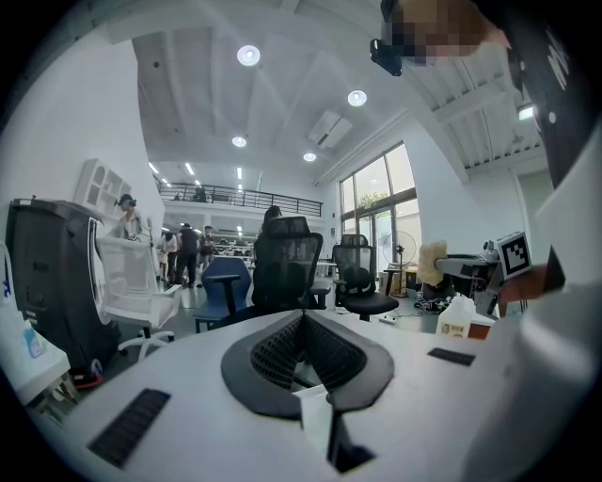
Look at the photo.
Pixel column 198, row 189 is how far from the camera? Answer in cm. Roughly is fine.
~524 cm
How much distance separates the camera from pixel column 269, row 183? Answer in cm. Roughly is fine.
~670 cm
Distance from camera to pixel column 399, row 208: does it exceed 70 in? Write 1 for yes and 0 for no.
1
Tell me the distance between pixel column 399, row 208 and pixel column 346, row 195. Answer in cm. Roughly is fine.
~270 cm
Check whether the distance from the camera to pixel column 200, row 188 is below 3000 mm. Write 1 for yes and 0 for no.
0
